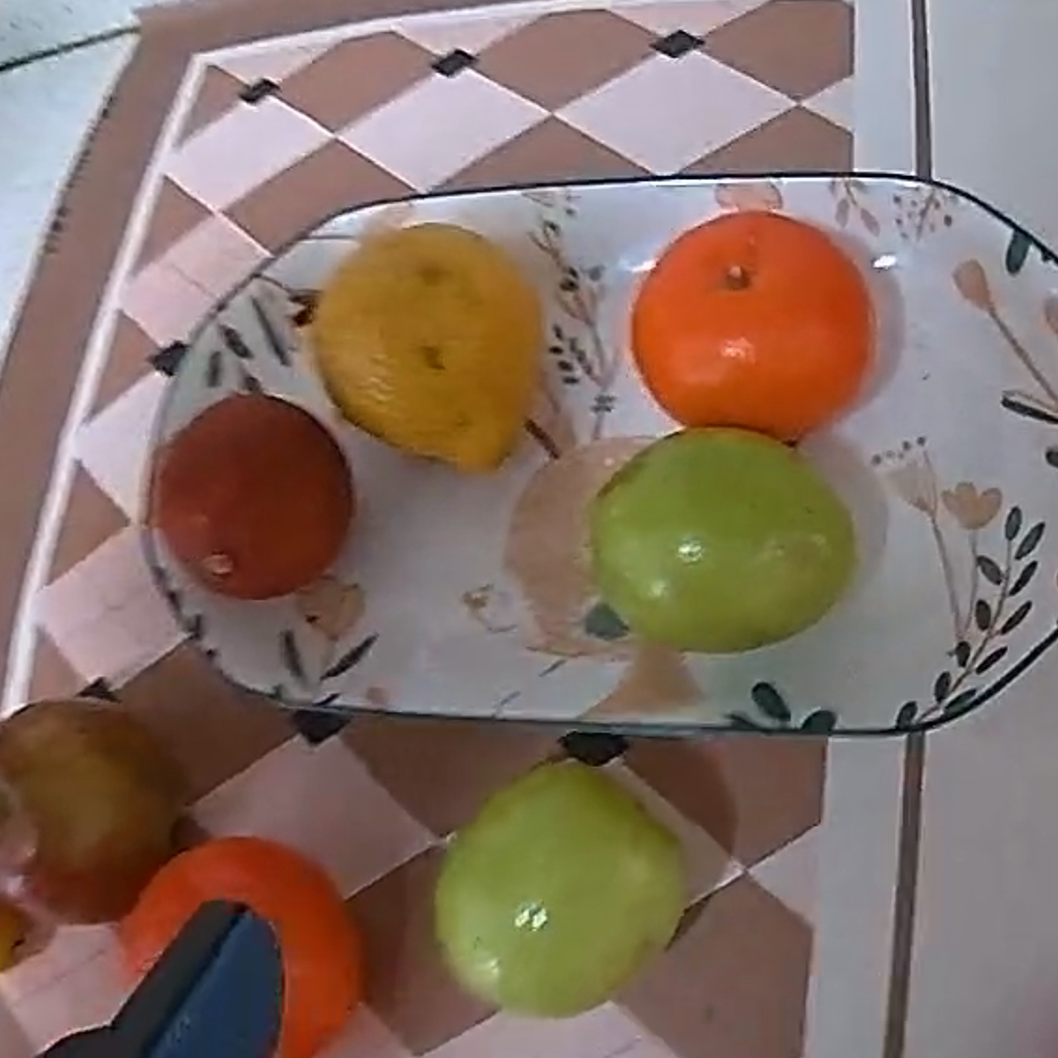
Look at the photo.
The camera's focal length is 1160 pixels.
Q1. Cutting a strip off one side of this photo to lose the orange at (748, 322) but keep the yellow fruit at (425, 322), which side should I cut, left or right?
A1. Right

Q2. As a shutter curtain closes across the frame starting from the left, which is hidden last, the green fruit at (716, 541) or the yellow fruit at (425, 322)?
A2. The green fruit

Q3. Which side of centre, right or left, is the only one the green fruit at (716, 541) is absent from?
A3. Left

